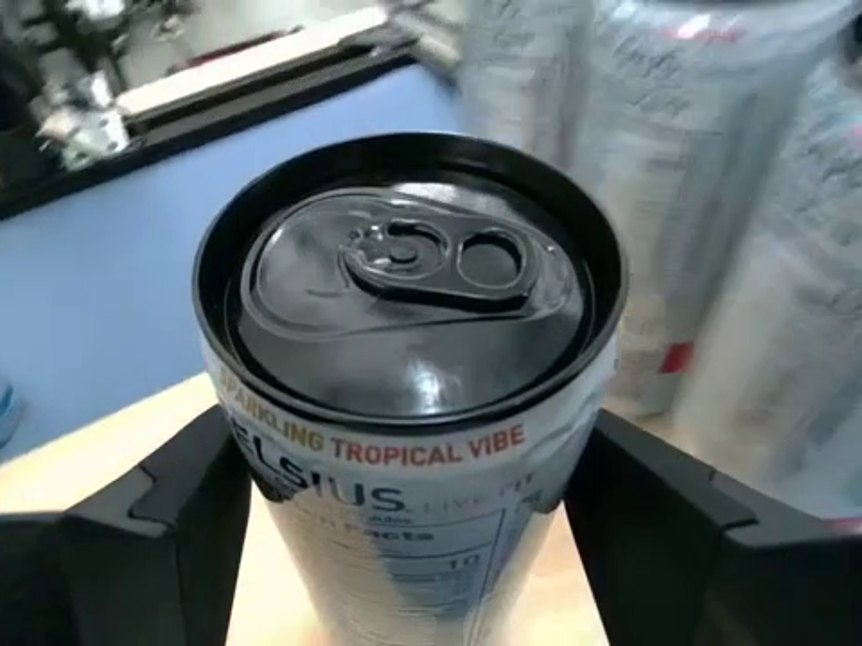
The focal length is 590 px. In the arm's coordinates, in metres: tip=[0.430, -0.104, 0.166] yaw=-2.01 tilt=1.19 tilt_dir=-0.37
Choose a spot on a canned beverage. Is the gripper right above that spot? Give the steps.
Canned beverage: at (413, 388)
Spot straight below the gripper: (408, 425)
Offset right in the picture ≈ 0.003 m
Offset up in the picture ≈ -0.026 m (as if seen from straight overhead; perspective puts the point's pixel above the landing spot)
Picture right, in the arm's axes = (cos(yaw), sin(yaw)) = (cos(-2.01), sin(-2.01)) = (-0.425, -0.905)
Picture up, in the arm's axes = (-sin(yaw), cos(yaw)) = (0.905, -0.425)
Move = offset right × picture right + offset up × picture up = 0.003 × (-0.425, -0.905) + (-0.026) × (0.905, -0.425) = (-0.025, 0.008) m
Goal = tip + move = (0.430, -0.104) + (-0.025, 0.008) = (0.405, -0.096) m
Length of the move = √((-0.025)² + 0.008²) = 0.026 m
Lined up (within 0.02 m)? 0.026 ≥ 0.02, so no
